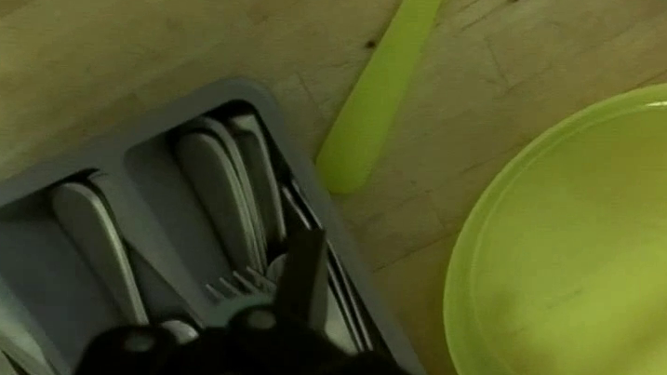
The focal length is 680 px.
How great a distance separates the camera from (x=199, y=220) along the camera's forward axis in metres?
0.274

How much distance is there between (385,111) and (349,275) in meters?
0.068

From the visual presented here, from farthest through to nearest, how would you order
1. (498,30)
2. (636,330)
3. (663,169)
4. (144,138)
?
(636,330) > (663,169) > (498,30) > (144,138)

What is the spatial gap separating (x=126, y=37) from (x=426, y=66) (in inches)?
4.58

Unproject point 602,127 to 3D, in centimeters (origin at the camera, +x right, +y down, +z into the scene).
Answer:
(11.1, -2.5, 27.5)

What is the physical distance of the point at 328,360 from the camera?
9.9 centimetres

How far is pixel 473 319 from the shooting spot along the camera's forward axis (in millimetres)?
311

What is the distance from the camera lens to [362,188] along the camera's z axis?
288 millimetres

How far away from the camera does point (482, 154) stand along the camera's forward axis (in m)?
0.281

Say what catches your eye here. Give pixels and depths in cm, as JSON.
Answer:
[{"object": "cutlery tray", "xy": [33, 249], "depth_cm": 27.4}, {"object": "yellow-green spoon", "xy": [411, 46], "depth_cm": 26.4}, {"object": "tabletop", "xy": [195, 12], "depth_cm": 26.2}, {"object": "yellow plate", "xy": [643, 218], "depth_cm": 29.0}]

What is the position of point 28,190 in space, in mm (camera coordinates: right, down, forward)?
(-105, 1, 243)

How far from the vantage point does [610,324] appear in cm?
31.0

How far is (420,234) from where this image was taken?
11.63 inches

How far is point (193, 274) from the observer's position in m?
0.255

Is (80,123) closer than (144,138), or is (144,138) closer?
(144,138)

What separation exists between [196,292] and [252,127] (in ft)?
0.212

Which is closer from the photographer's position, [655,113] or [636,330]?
[655,113]

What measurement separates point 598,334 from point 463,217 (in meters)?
0.090
